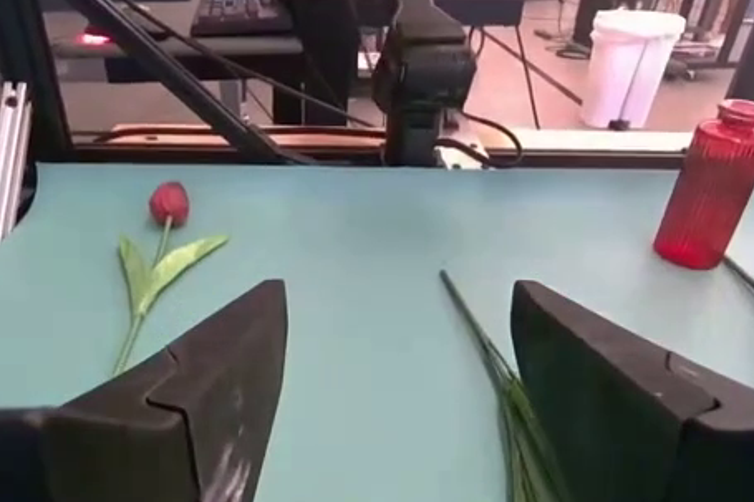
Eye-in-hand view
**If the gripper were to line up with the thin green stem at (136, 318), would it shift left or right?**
left

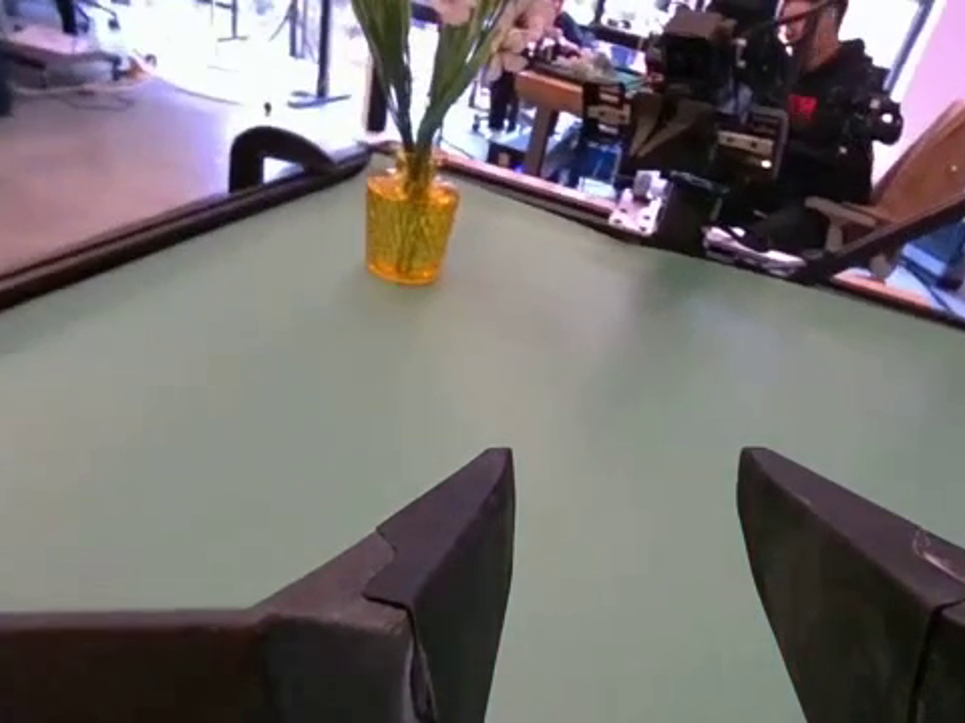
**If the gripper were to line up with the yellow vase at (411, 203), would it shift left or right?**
left

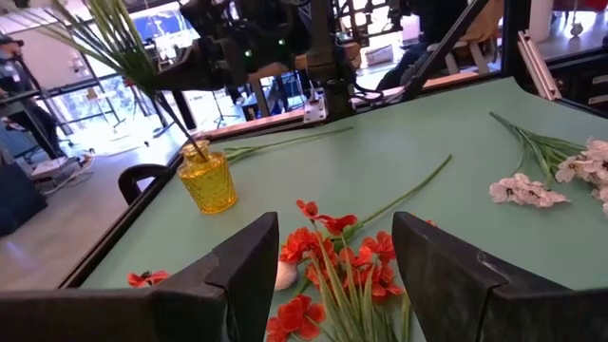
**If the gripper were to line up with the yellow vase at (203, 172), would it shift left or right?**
left

